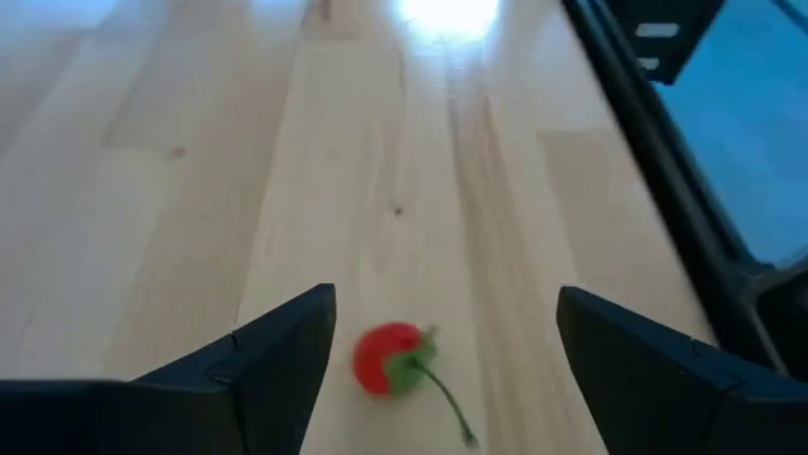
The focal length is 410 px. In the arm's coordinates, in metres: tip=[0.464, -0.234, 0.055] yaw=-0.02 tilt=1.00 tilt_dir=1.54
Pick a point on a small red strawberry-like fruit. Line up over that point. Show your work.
Small red strawberry-like fruit: at (381, 358)
Spot straight below the gripper: (432, 365)
Gap right in the picture ≈ -0.018 m
Gap up in the picture ≈ 0.001 m
Picture right, in the arm's axes = (cos(yaw), sin(yaw)) = (cos(-0.02), sin(-0.02)) = (1.000, -0.020)
Picture up, in the arm's axes = (-sin(yaw), cos(yaw)) = (0.020, 1.000)
Move = gap right × picture right + gap up × picture up = -0.018 × (1.000, -0.020) + 0.001 × (0.020, 1.000) = (-0.018, 0.001) m
New position = tip + move = (0.464, -0.234) + (-0.018, 0.001) = (0.446, -0.233) m
Distance to move = √((-0.018)² + 0.001²) = 0.018 m
Lined up already (within 0.02 m)? 0.018 < 0.02, so yes
